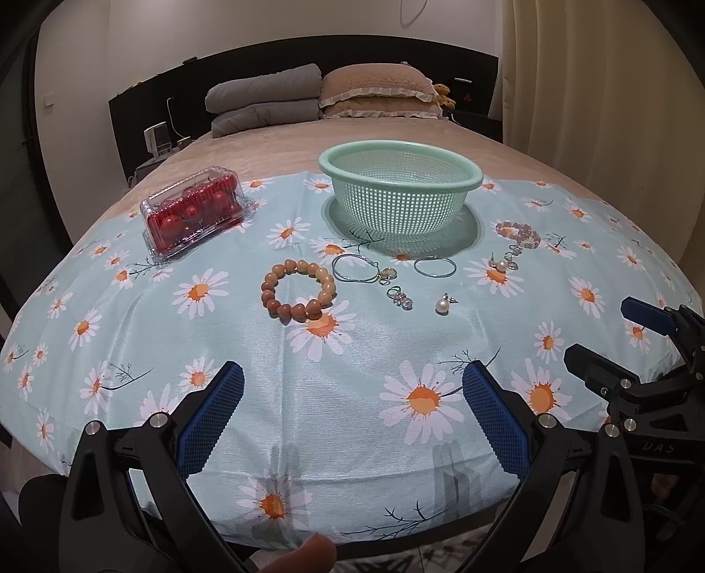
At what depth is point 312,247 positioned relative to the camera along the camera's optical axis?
0.956ft

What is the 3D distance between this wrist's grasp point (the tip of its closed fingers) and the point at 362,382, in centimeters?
6.3

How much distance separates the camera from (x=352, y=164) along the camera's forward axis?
1.240 feet

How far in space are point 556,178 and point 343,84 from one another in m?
1.19

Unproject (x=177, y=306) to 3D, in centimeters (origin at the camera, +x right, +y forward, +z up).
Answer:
(-17.3, 23.0, -2.0)

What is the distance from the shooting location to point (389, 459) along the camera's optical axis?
15.1 centimetres

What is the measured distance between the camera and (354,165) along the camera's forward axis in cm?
38.3

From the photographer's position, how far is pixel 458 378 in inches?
7.20

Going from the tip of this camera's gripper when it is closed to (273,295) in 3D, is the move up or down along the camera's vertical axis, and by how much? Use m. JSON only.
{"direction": "up", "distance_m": 0.027}

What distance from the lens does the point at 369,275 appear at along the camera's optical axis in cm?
25.9

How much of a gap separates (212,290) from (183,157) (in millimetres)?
966

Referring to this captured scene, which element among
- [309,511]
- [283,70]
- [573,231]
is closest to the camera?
[309,511]

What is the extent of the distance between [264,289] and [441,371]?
164 millimetres

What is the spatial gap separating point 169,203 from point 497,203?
1.636ft

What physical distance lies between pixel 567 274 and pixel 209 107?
1.63 meters

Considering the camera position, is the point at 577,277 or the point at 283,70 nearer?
the point at 577,277

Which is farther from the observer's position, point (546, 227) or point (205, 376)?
point (546, 227)

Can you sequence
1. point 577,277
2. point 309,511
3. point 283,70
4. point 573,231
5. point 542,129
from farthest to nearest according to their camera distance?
point 283,70 > point 542,129 > point 573,231 > point 577,277 > point 309,511

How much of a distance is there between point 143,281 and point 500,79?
2.31 meters

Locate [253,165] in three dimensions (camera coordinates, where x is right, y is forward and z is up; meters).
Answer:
(-0.235, 0.570, 0.287)

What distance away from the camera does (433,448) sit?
15.3 centimetres

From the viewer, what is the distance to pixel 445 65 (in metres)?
1.37

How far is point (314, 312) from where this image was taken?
22.0cm

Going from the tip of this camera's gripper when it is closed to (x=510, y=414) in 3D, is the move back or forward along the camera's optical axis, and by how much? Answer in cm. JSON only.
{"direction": "back", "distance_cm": 6.2}

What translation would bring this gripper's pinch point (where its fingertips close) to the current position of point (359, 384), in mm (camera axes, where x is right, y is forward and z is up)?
(5, 53, -33)

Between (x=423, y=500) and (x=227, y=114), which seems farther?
(x=227, y=114)

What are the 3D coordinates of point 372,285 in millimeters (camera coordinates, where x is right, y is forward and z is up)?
(19, 248, 1)
